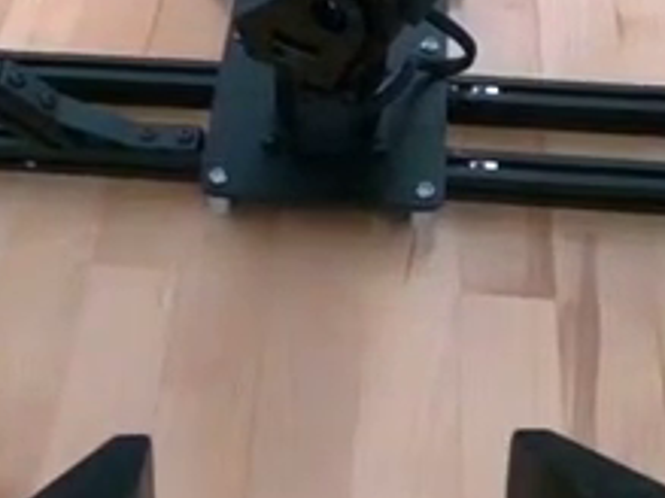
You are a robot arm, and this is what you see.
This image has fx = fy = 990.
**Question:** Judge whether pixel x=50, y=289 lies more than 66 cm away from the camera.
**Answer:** no

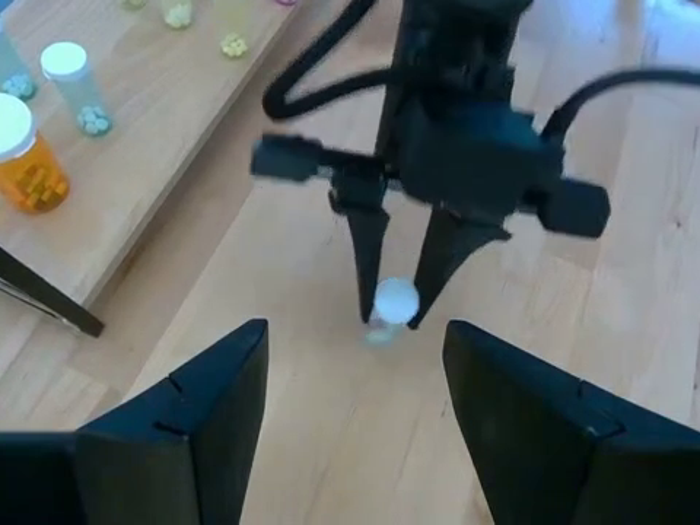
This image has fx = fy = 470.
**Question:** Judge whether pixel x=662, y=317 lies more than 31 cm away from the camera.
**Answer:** yes

